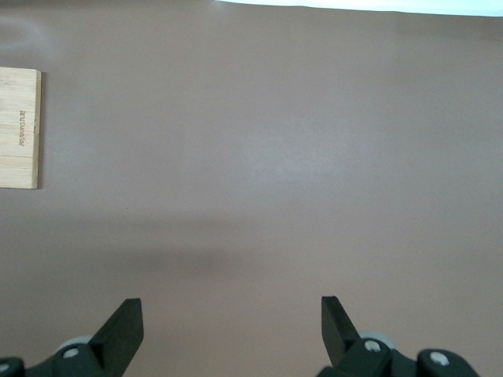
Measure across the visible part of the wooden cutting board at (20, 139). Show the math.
Actual size ≈ 23.7 cm
Edges: (20, 68), (20, 188)
Apparent size = 188 − 68 = 120 px
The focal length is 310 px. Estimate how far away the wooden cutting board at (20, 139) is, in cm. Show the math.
Distance = focal length × actual size / apparent size = 310 × 23.7 / 120 = 61.2 cm
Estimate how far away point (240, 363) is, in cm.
64.0
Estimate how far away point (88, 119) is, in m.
0.619
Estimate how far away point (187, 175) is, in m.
0.626
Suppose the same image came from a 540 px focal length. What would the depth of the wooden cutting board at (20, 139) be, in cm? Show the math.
Distance = focal length × actual size / apparent size = 540 × 23.7 / 120 = 106.7 cm
